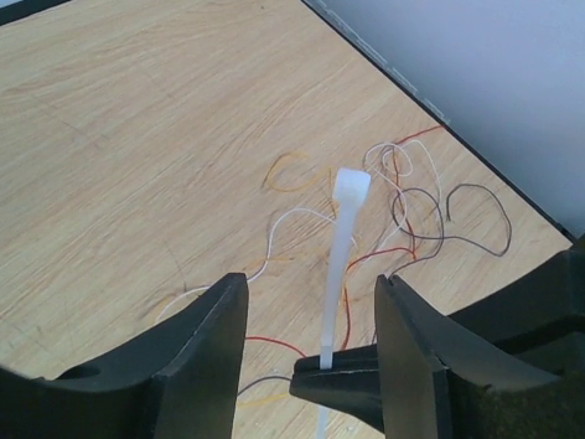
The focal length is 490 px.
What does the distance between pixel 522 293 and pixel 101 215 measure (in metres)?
0.380

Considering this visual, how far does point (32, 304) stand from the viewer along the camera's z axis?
15.15 inches

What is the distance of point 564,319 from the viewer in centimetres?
12.7

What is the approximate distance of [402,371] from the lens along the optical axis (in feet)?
0.319

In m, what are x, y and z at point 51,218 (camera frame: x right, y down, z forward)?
(-0.207, 0.000, 0.422)

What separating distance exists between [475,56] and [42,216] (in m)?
0.551

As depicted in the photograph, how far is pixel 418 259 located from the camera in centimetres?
52.9

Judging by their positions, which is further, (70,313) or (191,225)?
(191,225)

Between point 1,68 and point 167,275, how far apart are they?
26.1 cm

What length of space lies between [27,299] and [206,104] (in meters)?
0.267

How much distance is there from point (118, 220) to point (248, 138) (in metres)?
0.168

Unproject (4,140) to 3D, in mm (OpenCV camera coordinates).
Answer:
(-258, -70, 441)

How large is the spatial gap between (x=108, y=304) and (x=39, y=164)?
146mm

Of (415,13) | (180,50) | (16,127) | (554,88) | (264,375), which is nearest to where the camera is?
(264,375)

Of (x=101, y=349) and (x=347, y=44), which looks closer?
(x=101, y=349)

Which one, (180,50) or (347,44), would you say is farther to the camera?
(347,44)

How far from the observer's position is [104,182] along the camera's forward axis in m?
0.454

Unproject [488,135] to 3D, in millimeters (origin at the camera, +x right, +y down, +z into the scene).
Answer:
(285, -121, 696)

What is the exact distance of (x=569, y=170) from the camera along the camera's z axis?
2.137ft

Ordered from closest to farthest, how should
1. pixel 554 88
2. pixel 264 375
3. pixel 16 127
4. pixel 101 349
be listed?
pixel 101 349 < pixel 264 375 < pixel 16 127 < pixel 554 88

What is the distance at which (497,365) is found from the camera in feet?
0.249

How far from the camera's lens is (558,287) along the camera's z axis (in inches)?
5.22

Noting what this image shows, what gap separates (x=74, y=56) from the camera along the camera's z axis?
20.02 inches
